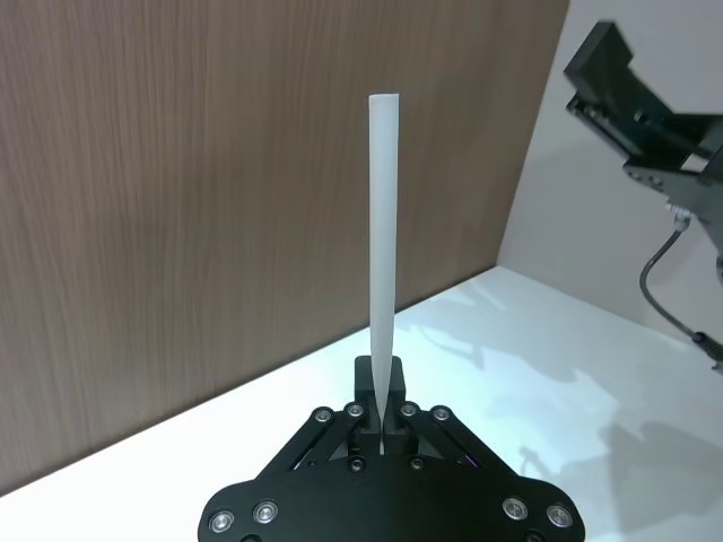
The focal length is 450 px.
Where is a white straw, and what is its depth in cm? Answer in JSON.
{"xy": [382, 104], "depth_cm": 12.8}
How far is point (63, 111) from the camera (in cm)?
23.7
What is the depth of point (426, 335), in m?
0.56
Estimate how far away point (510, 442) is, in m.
0.41
